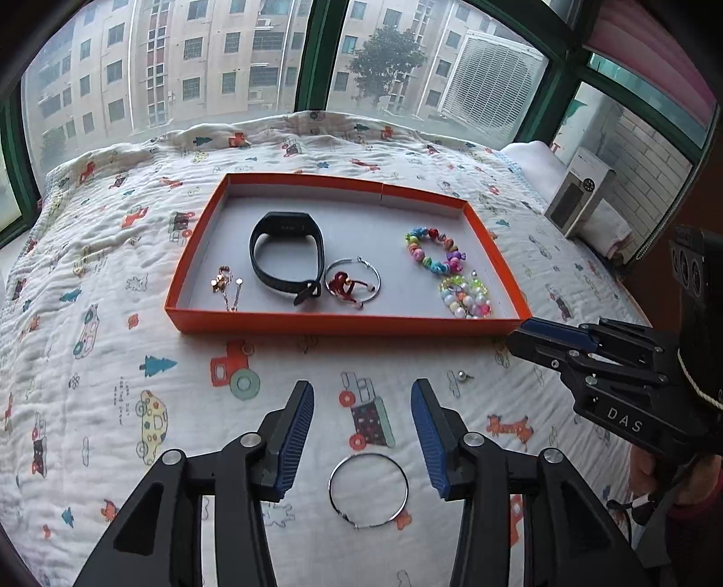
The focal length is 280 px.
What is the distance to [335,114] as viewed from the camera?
1.300ft

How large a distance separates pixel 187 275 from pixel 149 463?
14.6 cm

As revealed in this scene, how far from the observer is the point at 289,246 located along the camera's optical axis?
25.0cm

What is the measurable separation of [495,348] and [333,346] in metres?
0.146

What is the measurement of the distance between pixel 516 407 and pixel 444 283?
0.133 meters

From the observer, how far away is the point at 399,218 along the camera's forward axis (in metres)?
0.313

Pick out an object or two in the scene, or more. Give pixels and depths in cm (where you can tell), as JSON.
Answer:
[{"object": "shallow orange cardboard tray", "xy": [289, 325], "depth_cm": 18.4}, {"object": "small silver stud", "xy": [463, 376], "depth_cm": 20.4}, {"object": "printed quilt", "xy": [112, 280]}, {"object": "thin silver wire hoop earring", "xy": [368, 491]}]

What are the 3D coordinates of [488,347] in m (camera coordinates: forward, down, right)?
(0.230, 0.030, 0.113)

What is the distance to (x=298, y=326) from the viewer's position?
18.7cm

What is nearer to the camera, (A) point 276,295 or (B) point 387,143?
(A) point 276,295

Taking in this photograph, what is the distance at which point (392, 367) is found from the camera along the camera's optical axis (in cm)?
20.1

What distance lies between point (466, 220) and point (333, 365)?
10.26 inches

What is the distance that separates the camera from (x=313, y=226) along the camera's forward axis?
0.247m

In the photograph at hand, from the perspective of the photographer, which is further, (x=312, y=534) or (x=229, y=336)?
(x=229, y=336)

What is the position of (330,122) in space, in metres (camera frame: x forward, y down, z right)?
(0.396, -0.333, -0.055)

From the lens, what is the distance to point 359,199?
314 millimetres

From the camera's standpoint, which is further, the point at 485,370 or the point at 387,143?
the point at 387,143

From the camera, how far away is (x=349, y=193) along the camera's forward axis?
30.6cm
